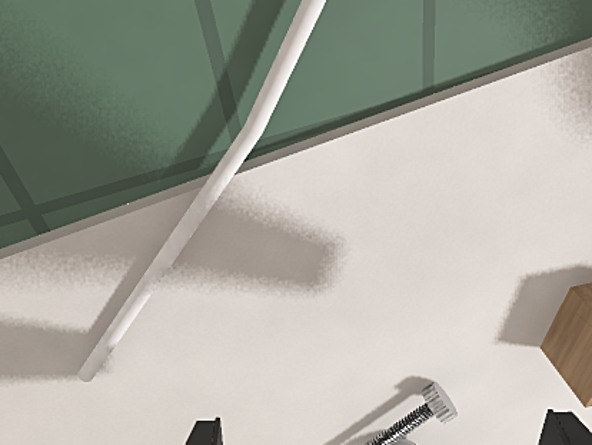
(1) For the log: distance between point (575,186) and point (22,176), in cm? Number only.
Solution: 12.6
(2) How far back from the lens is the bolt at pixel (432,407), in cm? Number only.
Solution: 18.2
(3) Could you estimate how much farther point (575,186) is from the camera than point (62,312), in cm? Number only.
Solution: 2.4
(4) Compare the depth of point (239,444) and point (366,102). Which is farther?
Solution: point (239,444)
